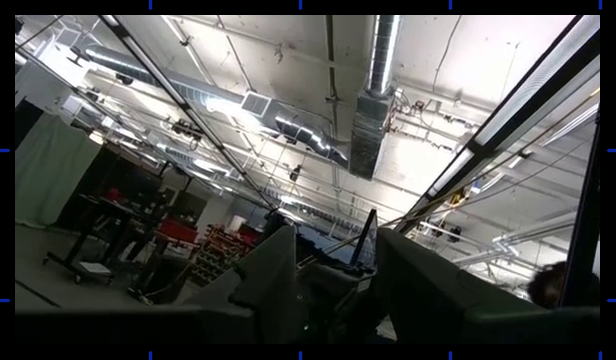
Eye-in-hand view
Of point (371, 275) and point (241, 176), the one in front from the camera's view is point (371, 275).
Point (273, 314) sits 2.7 inches from the camera.
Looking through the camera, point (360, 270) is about 19.3 inches away.
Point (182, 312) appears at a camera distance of 1.4 inches.
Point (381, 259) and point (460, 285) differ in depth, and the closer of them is point (460, 285).
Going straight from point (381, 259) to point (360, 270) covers 16.3 inches.
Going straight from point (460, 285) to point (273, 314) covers 1.5 inches.
